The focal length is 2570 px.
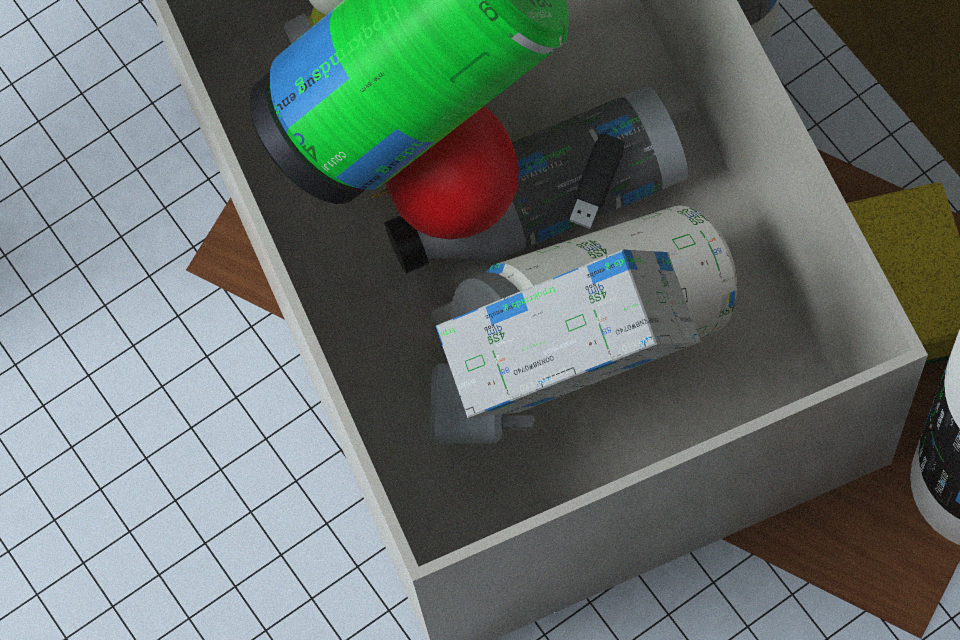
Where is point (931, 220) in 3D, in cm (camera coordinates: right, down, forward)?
(23.8, -5.2, 135.4)

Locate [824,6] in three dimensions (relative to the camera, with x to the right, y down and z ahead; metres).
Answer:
(0.288, -0.262, 2.149)

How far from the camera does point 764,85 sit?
4.108ft

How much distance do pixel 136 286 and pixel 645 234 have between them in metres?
0.29

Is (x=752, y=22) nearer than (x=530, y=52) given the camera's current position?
No

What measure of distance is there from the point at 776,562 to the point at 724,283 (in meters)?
0.15

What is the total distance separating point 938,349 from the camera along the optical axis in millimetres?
1345

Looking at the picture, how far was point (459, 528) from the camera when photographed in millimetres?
1344

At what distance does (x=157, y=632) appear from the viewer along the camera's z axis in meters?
1.34

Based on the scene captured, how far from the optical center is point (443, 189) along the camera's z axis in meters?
1.28

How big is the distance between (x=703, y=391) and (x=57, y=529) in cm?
35.0

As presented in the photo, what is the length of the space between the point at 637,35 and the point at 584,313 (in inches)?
12.67

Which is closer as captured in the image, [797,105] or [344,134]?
[344,134]

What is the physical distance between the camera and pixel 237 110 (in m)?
1.43

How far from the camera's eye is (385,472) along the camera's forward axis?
1.36m

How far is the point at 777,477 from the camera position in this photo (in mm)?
1273

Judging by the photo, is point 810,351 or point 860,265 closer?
point 860,265
